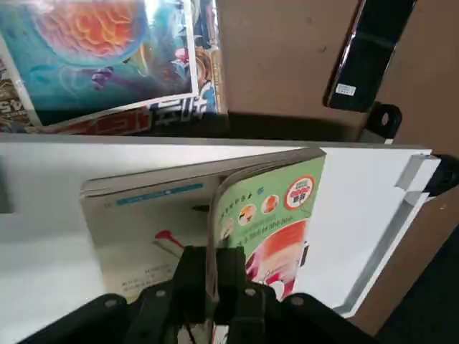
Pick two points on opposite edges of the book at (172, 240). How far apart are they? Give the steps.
True size ≈ 15.8 cm
Edges: (95, 252), (308, 221)
Apparent size = √((308 - 95)² + (252 - 221)²) = 215 px
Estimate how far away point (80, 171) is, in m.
0.149
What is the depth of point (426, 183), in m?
0.285
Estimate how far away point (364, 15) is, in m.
0.298
